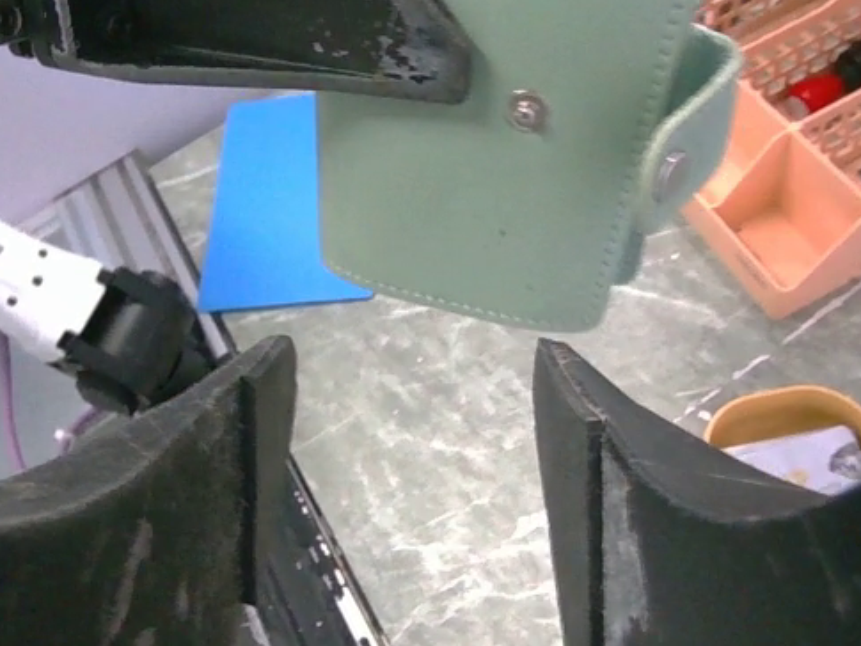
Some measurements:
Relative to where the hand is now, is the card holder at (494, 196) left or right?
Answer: right
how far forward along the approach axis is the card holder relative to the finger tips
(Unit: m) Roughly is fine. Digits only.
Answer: 0.04
